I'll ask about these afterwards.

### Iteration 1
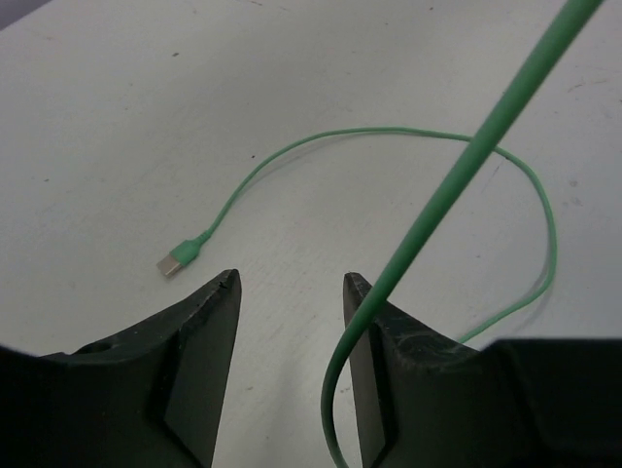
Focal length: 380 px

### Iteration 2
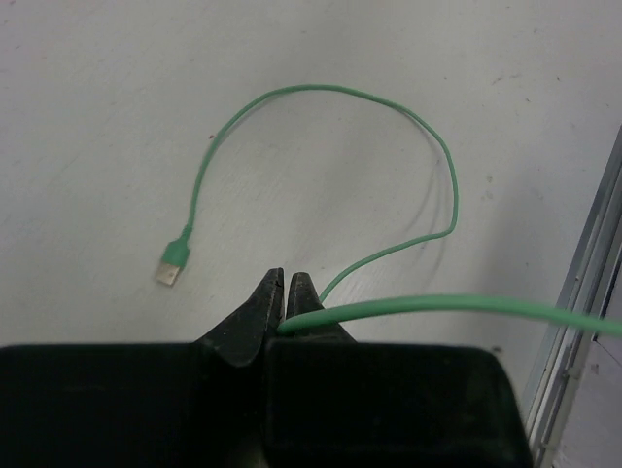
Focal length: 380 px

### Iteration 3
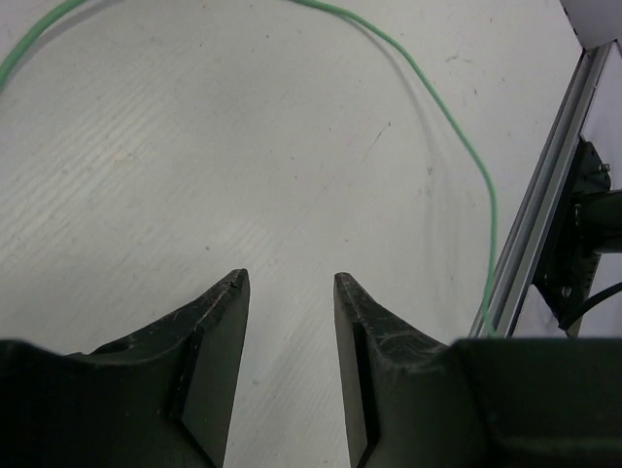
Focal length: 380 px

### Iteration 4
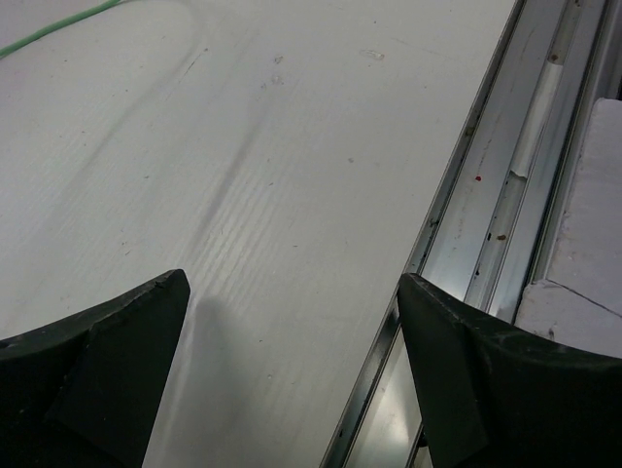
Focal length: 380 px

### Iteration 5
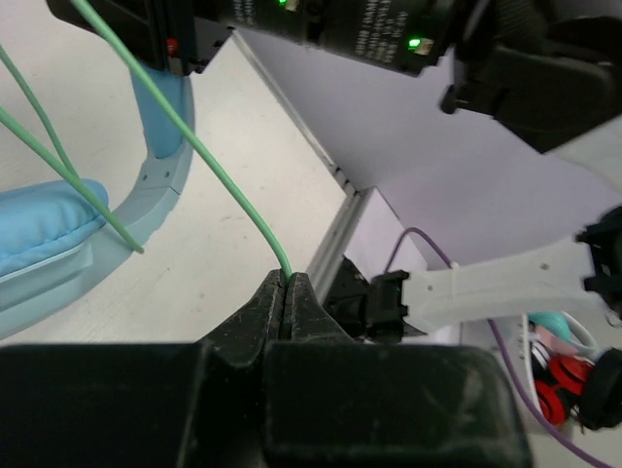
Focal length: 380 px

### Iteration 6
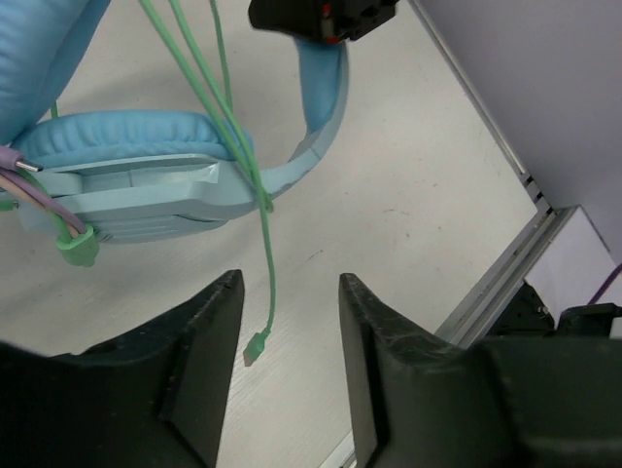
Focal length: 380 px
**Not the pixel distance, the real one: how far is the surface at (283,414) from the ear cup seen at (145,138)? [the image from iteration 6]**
27.8 centimetres

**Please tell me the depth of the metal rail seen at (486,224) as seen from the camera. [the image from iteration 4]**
15.3 centimetres

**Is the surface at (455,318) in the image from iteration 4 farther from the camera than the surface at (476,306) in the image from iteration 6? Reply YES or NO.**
NO

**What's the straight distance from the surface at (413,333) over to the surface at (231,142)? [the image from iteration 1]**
27.4 centimetres

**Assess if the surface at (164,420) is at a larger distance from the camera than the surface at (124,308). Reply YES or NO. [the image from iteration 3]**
NO

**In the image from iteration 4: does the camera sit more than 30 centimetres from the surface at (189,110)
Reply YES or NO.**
NO

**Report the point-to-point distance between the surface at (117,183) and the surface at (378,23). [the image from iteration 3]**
20.9 centimetres

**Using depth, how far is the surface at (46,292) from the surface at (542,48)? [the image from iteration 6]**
62.5 centimetres

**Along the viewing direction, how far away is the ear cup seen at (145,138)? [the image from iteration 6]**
15.4 centimetres

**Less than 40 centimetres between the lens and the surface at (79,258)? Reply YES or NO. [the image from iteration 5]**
YES

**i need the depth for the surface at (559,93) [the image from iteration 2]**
38.0 centimetres

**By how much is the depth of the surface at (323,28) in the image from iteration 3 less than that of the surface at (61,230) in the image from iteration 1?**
6.0 centimetres

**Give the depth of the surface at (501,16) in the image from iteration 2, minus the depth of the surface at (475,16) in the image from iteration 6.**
-15.2 centimetres

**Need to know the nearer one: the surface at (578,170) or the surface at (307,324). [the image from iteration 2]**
the surface at (307,324)

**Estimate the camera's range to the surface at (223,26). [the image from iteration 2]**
30.4 centimetres

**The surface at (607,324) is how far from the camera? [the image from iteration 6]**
34.1 centimetres

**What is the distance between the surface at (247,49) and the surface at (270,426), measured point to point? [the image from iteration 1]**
34.6 centimetres

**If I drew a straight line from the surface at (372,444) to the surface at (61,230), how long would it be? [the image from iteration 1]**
30.0 centimetres

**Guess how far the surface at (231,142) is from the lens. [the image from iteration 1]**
32.5 centimetres

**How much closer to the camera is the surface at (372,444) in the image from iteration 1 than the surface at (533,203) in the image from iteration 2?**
25.9 centimetres

